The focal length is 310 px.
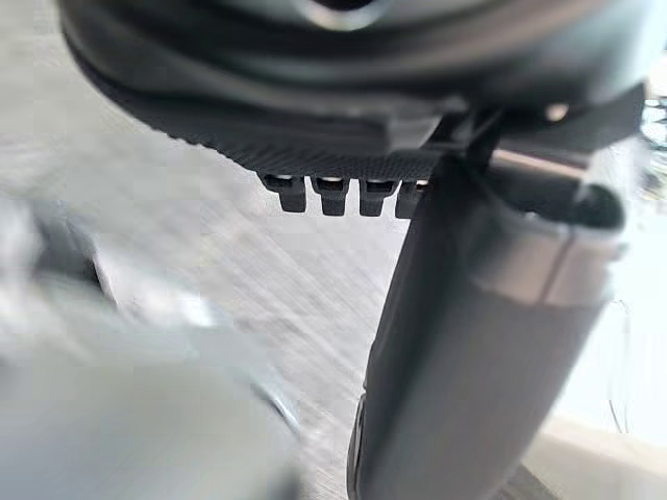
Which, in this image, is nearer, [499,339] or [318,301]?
[499,339]

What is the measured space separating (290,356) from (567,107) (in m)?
0.671

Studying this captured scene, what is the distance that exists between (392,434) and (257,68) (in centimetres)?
7.2

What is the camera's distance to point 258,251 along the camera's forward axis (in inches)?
25.35

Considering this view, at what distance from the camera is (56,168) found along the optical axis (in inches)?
19.53

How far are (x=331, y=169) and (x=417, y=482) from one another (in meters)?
0.071

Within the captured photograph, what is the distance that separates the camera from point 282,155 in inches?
2.44

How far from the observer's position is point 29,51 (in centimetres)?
48.9

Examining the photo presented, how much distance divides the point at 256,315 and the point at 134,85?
0.616 m

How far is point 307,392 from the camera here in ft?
2.217

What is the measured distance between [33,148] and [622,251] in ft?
2.337

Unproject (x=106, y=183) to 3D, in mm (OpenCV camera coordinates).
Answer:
(-401, -137, 525)

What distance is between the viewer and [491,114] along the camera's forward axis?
0.153 ft

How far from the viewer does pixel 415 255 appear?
0.062 meters

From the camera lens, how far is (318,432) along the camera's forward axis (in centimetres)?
68.3

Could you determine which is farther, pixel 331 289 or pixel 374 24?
pixel 331 289

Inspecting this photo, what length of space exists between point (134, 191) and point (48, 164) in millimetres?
122

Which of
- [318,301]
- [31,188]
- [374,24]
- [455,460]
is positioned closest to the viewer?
[374,24]

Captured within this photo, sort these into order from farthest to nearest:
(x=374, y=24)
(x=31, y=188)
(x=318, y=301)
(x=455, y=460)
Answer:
(x=318, y=301)
(x=31, y=188)
(x=455, y=460)
(x=374, y=24)

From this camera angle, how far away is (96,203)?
517 mm

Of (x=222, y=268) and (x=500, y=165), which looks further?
(x=222, y=268)

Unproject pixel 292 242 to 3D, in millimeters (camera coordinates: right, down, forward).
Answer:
(-118, -51, 681)

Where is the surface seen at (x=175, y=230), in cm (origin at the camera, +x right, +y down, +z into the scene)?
(-31.1, -6.3, 57.1)
